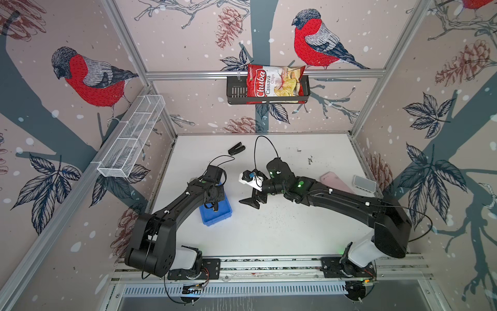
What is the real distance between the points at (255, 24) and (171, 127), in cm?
77.5
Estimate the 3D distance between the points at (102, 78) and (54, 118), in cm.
25.1
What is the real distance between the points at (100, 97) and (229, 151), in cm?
63.7
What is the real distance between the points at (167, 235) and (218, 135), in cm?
89.2
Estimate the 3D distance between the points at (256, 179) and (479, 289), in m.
0.764
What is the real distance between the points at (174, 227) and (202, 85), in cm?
78.5
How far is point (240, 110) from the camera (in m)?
1.149
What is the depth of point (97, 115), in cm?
68.8
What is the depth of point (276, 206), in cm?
91.5
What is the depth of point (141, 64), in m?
0.895
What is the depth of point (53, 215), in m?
0.526
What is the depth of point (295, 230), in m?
0.852
